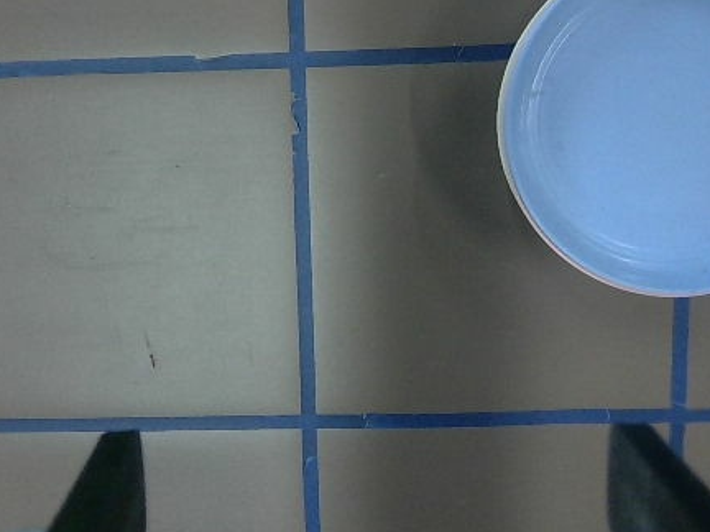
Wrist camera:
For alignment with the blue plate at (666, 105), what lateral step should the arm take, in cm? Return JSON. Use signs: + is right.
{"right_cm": 20.1}
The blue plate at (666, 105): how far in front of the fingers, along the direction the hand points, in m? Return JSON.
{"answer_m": 0.315}
